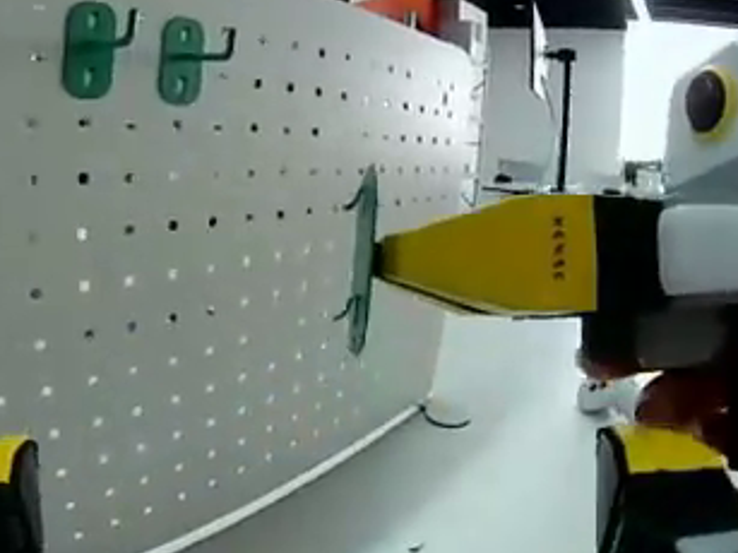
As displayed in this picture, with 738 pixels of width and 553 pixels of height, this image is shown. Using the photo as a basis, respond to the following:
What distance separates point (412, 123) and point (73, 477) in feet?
1.153

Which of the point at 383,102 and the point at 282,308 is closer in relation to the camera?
the point at 282,308

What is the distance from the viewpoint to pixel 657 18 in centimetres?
444.4

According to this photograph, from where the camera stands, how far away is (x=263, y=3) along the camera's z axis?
25.2cm

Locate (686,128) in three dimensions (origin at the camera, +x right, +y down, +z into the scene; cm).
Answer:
(12.0, -5.0, 15.7)

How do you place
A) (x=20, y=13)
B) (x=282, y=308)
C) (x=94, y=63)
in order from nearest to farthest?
(x=20, y=13) → (x=94, y=63) → (x=282, y=308)

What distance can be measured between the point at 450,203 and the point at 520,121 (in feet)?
16.383

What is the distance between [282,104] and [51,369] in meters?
0.196

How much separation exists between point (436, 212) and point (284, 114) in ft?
0.704

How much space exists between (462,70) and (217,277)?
319 mm

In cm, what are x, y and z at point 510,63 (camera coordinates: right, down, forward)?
(157.3, -222.0, 497.2)

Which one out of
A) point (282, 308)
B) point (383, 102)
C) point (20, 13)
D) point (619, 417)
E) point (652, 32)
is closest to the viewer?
point (20, 13)

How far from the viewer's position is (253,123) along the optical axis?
0.273 meters

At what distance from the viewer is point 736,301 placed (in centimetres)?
9.8

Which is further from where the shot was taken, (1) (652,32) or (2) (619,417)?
(1) (652,32)

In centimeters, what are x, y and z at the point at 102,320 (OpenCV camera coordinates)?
(-13.0, 2.5, 22.6)

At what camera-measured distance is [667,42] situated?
4426 millimetres

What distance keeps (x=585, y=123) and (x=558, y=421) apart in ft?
17.088

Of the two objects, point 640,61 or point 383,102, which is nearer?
point 383,102

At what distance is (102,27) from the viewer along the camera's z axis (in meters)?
0.183

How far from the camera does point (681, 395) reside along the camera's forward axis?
0.153 metres

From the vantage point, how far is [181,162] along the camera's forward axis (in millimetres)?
240

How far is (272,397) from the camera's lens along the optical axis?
0.347m
